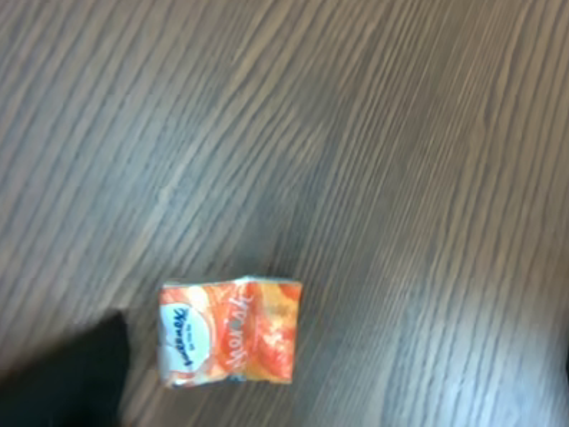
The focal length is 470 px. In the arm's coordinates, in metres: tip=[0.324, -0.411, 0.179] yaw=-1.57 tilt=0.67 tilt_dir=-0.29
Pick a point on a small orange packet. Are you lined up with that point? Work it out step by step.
Small orange packet: at (228, 320)
Where the gripper would land, going straight down: (272, 285)
Offset right in the picture ~ -0.021 m
Offset up in the picture ~ -0.018 m
Picture right, in the arm's axes = (cos(yaw), sin(yaw)) = (cos(-1.57), sin(-1.57)) = (0.001, -1.000)
Picture up, in the arm's axes = (-sin(yaw), cos(yaw)) = (1.000, 0.001)
Move = offset right * picture right + offset up * picture up = -0.021 * (0.001, -1.000) + (-0.018) * (1.000, 0.001) = (-0.018, 0.021) m
Target = tip + move = (0.324, -0.411) + (-0.018, 0.021) = (0.306, -0.390) m
Distance to move = sqrt((-0.018)**2 + 0.021**2) = 0.028 m
Lined up (within 0.02 m)? 0.028 >= 0.02, so no
